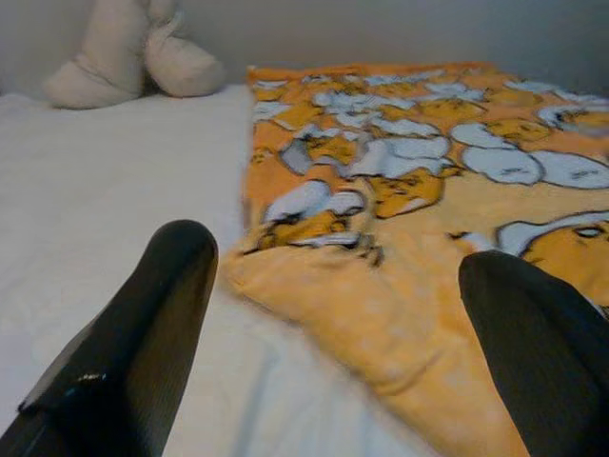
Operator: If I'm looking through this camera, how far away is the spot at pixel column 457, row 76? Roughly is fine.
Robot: 115 cm
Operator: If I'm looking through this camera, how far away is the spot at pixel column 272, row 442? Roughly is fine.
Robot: 26 cm
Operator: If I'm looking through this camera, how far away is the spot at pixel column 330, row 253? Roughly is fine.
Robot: 35 cm
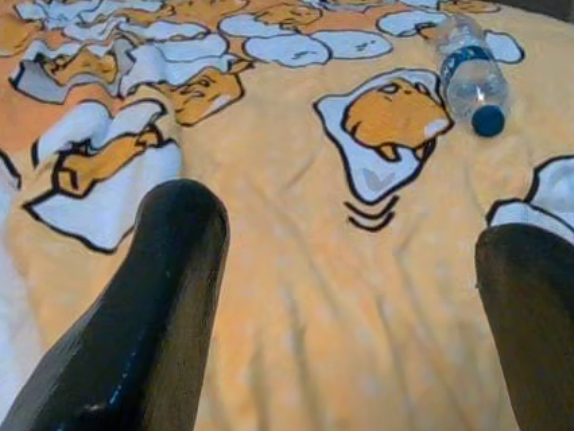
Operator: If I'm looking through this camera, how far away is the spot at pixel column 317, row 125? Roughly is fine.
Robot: 52 cm
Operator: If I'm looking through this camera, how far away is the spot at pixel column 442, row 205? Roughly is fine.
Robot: 42 cm
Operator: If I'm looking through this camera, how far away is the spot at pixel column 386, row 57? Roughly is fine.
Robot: 69 cm
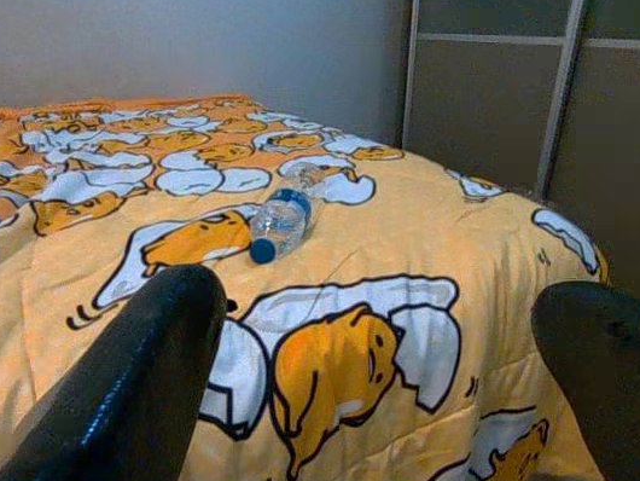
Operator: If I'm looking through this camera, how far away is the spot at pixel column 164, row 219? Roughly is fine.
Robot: 67 cm
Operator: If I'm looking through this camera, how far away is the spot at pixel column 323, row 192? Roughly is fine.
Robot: 76 cm
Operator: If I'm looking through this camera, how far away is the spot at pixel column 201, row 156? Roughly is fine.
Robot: 95 cm
